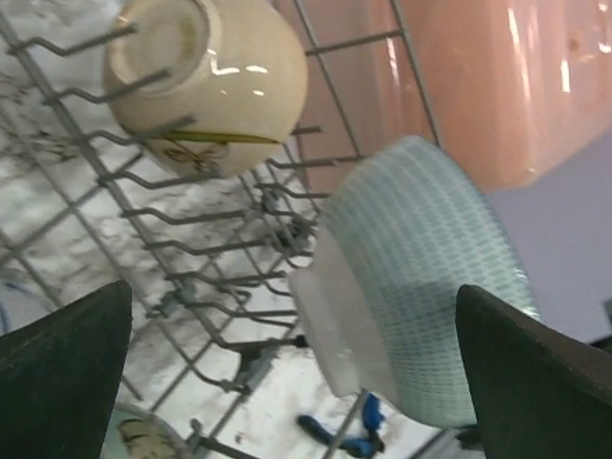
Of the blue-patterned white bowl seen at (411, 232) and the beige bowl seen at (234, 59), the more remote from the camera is the beige bowl.
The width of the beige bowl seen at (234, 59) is ten centimetres.
